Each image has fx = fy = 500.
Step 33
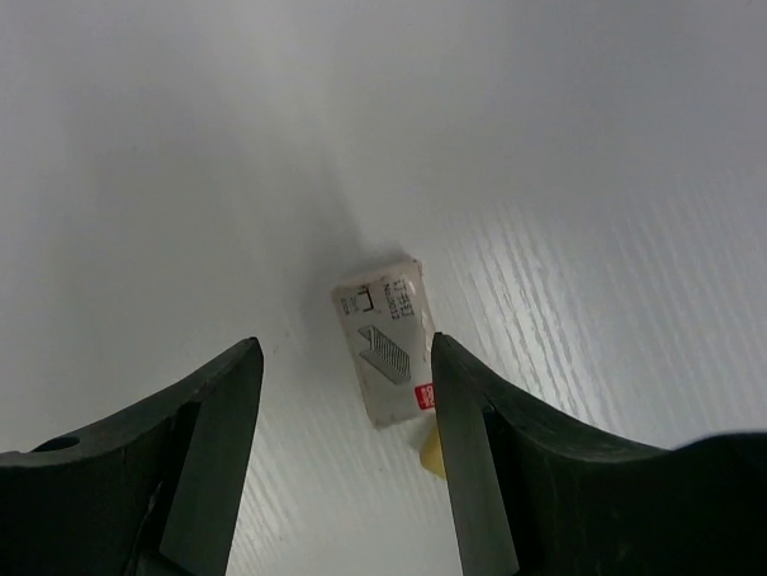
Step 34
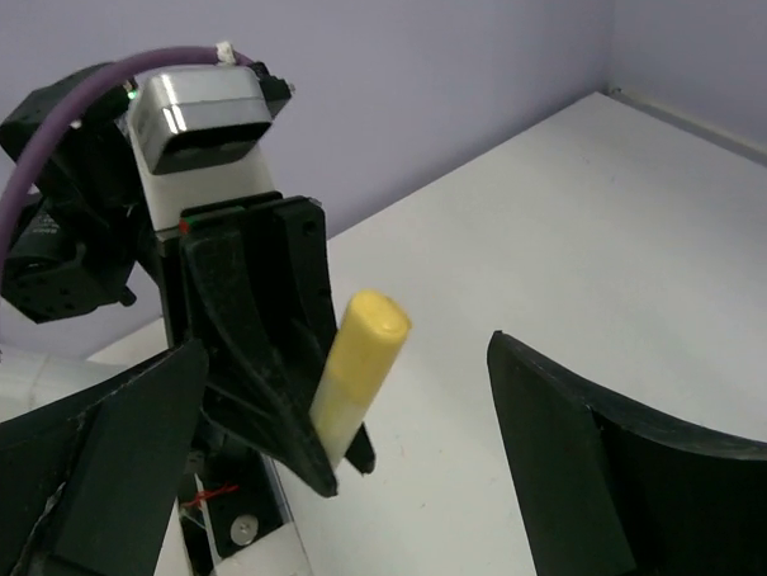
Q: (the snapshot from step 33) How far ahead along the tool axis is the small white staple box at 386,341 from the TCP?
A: Looking down the gripper's axis, the fingertips are behind the small white staple box at 386,341 by 0.012 meters.
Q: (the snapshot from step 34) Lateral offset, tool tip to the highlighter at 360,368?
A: I need to move sideways to line up with the highlighter at 360,368, and the move is 0.004 meters right.
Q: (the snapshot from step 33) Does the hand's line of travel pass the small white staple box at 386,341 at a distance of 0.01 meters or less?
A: No.
